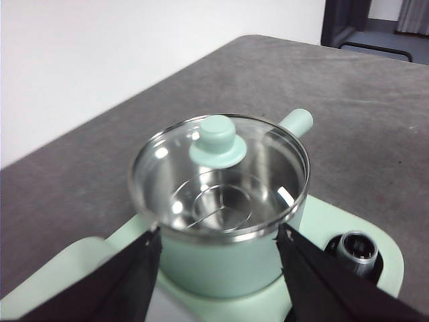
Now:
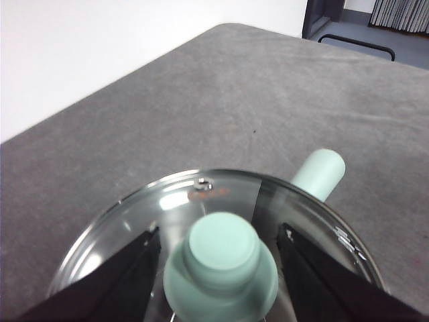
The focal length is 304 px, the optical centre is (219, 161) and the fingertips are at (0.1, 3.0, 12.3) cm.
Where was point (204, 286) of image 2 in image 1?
[208, 143]
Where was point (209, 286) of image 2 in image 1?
[210, 142]
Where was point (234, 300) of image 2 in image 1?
[223, 154]
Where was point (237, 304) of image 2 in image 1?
[225, 155]
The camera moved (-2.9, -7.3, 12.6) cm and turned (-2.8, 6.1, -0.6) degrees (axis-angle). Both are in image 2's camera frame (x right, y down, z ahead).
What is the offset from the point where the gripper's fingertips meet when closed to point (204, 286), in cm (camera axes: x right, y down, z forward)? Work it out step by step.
Match in image 1: (208, 143)
Lens distortion: small
Corrected for the turn = (208, 143) rotated by (2.8, -6.1, 0.6) degrees = (175, 127)
Shift in y = 127 - 286 = -159 px
Pixels from centre = 127 - 161 = -34 px
Depth = (focal length * move down - pixels from centre * move ahead) / shift = (304 * (-7.3) - (-34) * 12.6) / (-159) = (-2219.2 - (-428.4)) / (-159) = -1790.8 / (-159) = 11.3 cm
Right of the camera = (x - centre x) * depth / focal length = (204 - 219) * 11.3 / 304 = -0.6 cm
Down from the camera = (y - centre y) * depth / focal length = (286 - 161) * 11.3 / 304 = 4.6 cm
From the fingertips = (right, down, depth) - fingertips = (-0.6, 4.6, 11.3) - (0.1, 3.0, 12.3) = (-0.7, 1.6, -1.0) cm
Would the fingertips close on that exact spot? maybe
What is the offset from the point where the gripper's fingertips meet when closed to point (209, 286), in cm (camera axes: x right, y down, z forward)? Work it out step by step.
Match in image 1: (210, 142)
Lens distortion: small
Corrected for the turn = (210, 142) rotated by (2.8, -6.1, 0.6) degrees = (178, 127)
Shift in y = 127 - 286 = -159 px
Pixels from centre = 127 - 161 = -34 px
Depth = (focal length * move down - pixels from centre * move ahead) / shift = (304 * (-7.3) - (-34) * 12.6) / (-159) = (-2219.2 - (-428.4)) / (-159) = -1790.8 / (-159) = 11.3 cm
Right of the camera = (x - centre x) * depth / focal length = (209 - 219) * 11.3 / 304 = -0.4 cm
Down from the camera = (y - centre y) * depth / focal length = (286 - 161) * 11.3 / 304 = 4.6 cm
From the fingertips = (right, down, depth) - fingertips = (-0.4, 4.6, 11.3) - (0.1, 3.0, 12.3) = (-0.5, 1.6, -1.0) cm
Would the fingertips close on that exact spot? maybe
